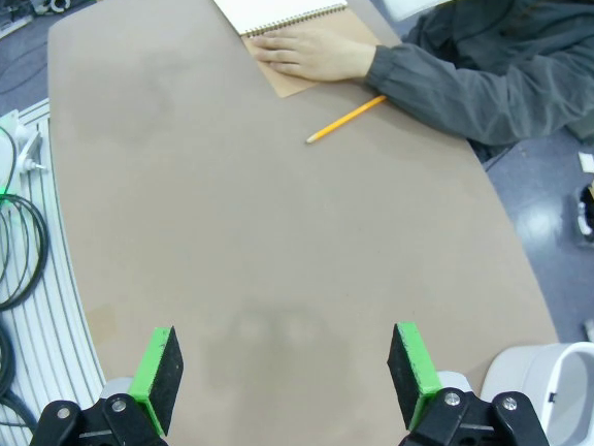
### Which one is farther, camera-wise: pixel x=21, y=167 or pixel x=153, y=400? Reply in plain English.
I think pixel x=21, y=167.

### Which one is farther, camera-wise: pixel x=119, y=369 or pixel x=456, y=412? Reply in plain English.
I think pixel x=119, y=369.

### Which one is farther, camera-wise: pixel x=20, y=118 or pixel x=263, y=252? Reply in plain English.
I think pixel x=20, y=118.

